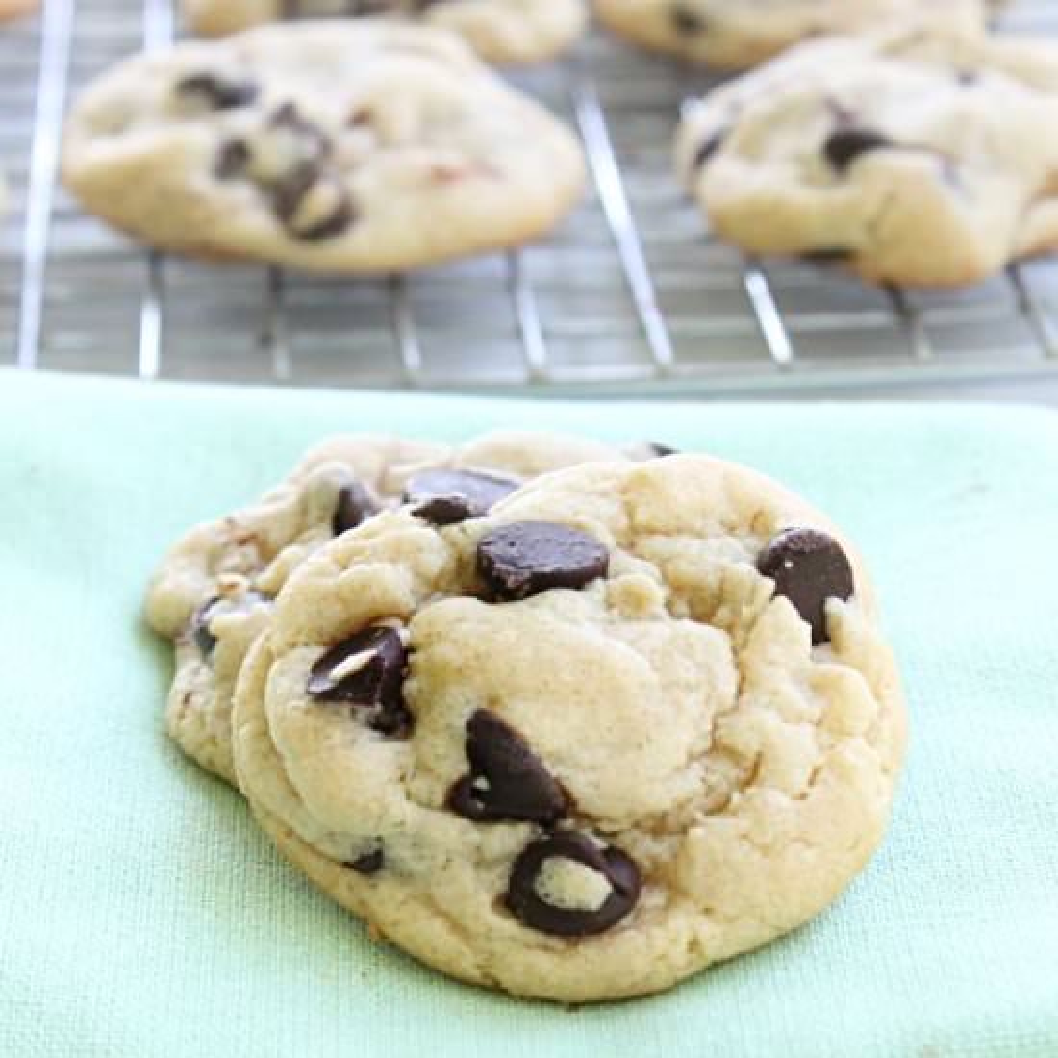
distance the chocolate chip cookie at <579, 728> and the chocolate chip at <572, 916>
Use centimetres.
1.9cm
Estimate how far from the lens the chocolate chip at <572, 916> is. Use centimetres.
29.4cm
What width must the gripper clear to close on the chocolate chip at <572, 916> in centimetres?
1.3cm
